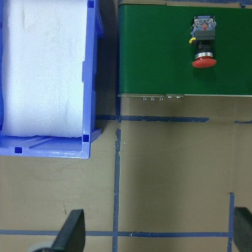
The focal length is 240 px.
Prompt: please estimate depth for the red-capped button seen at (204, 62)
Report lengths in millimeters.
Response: Approx. 387 millimeters

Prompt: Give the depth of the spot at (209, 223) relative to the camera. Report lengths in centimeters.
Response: Approx. 49.6 centimeters

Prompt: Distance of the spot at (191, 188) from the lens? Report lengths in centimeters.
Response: Approx. 49.3 centimeters

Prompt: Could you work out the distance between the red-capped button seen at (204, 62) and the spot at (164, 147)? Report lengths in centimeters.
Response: Approx. 18.4 centimeters

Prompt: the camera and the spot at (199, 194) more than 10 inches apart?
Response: Yes

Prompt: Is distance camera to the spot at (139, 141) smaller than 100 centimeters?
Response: Yes

